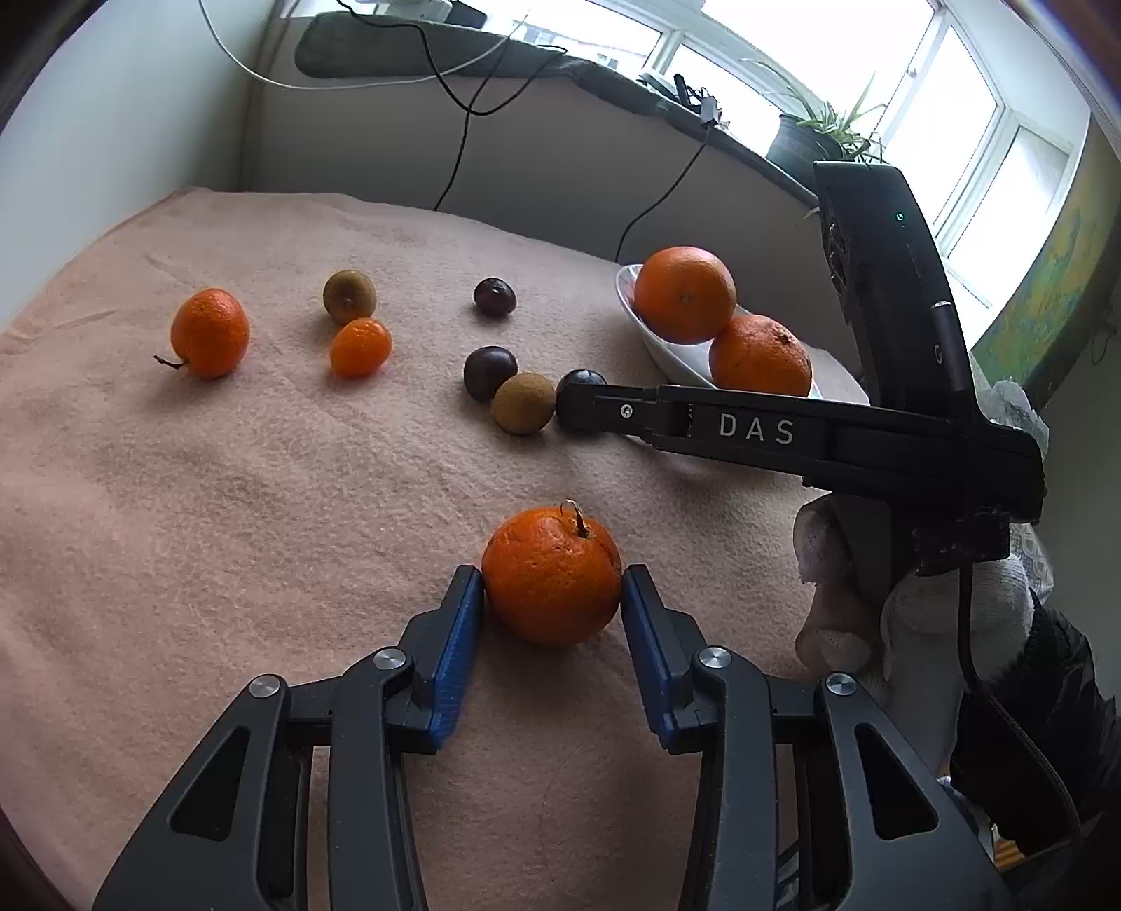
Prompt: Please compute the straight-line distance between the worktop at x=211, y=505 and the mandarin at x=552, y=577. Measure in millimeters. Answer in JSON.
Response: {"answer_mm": 110}

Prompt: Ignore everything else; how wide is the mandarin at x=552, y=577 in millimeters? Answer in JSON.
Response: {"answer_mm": 38}

